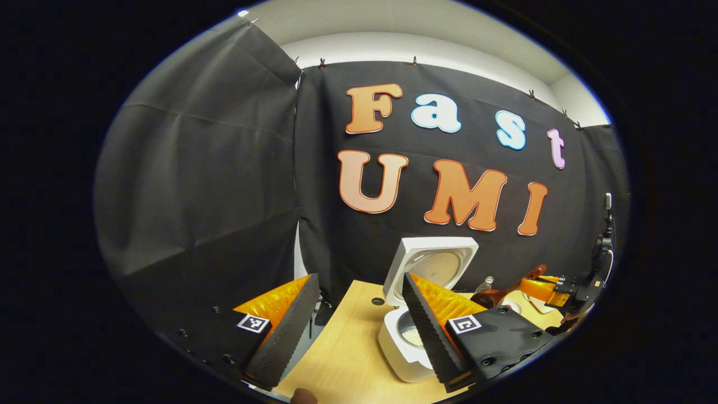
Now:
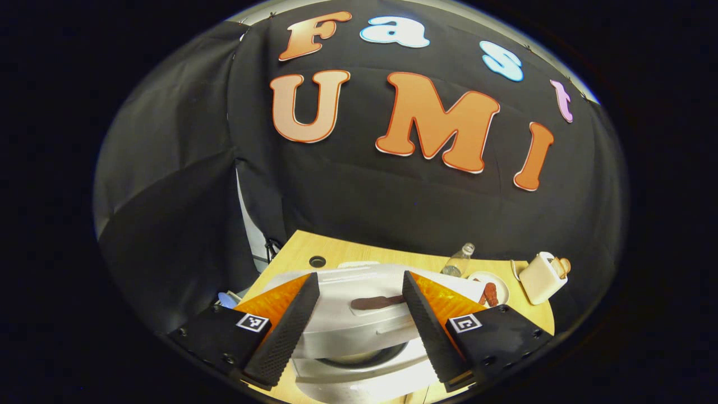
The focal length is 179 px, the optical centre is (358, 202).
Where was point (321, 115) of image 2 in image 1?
[384, 193]
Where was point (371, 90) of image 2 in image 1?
[422, 174]
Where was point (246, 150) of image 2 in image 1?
[308, 211]
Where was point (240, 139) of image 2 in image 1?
[306, 200]
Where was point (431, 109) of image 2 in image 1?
[461, 189]
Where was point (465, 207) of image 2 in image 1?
[483, 255]
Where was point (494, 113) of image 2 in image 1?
[503, 184]
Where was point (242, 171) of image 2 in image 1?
[303, 228]
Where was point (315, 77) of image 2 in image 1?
[380, 158]
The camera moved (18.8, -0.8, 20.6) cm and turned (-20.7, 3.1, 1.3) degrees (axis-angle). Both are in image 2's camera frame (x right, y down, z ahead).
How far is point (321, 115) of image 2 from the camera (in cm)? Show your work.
In image 1: (384, 193)
Lens distortion: too large to triangulate
Depth by eye: about 49.8 cm
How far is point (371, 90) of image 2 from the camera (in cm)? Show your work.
In image 1: (422, 174)
Lens distortion: too large to triangulate
Depth by eye: about 42.8 cm
